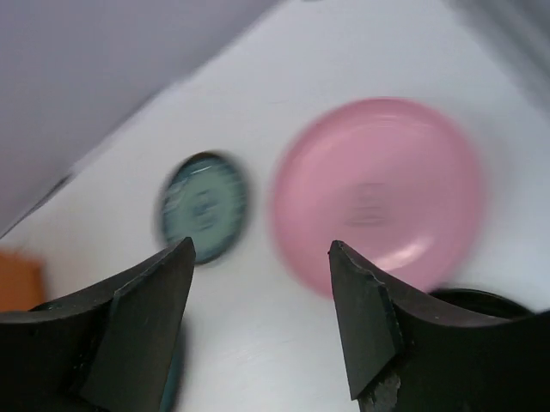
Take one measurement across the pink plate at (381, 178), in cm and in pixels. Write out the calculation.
Actual size ≈ 20.1 cm
Edges: (272, 201), (483, 190)
Apparent size = √((483 − 272)² + (201 − 190)²) = 211 px
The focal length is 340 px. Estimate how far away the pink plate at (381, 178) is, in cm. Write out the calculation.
Depth = focal length × actual size / apparent size = 340 × 20.1 / 211 = 32.4 cm
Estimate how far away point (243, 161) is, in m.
0.410
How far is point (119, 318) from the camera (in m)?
0.080
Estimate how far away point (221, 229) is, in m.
0.398
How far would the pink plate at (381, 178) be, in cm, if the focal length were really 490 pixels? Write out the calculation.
Depth = focal length × actual size / apparent size = 490 × 20.1 / 211 = 46.7 cm
